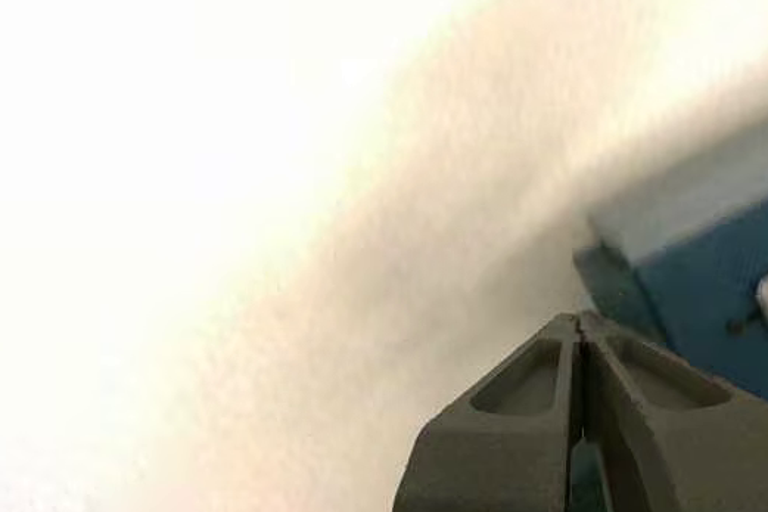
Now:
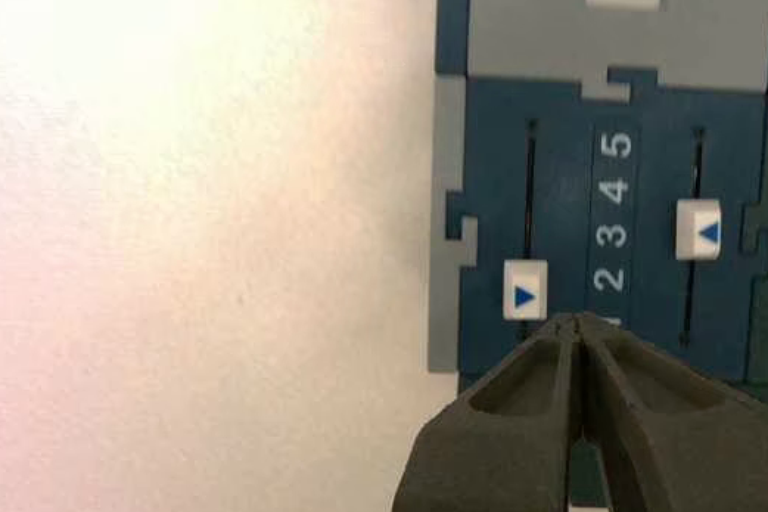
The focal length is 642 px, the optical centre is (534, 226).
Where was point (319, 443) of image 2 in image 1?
out of view
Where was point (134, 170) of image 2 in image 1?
out of view
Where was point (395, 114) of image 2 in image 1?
out of view
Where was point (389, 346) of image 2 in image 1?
out of view
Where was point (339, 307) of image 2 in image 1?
out of view
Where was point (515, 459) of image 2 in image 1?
on the gripper
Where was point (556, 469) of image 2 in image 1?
on the gripper
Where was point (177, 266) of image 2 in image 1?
out of view
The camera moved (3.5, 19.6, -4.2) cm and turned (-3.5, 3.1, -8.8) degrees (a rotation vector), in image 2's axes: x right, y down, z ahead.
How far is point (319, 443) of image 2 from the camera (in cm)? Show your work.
In image 1: out of view, so can't triangulate
Depth by eye ≈ 30.8 cm
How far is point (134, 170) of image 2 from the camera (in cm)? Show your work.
In image 1: out of view, so can't triangulate
Depth by eye ≈ 28.9 cm
